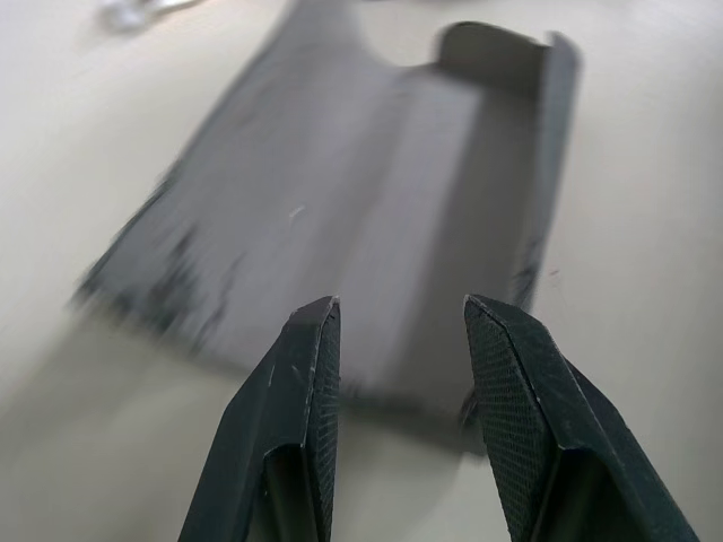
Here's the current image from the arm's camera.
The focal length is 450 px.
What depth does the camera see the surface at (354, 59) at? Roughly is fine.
20 centimetres
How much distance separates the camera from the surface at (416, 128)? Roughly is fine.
18 centimetres
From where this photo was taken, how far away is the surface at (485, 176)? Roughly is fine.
17 centimetres
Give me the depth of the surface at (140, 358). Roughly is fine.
14 centimetres
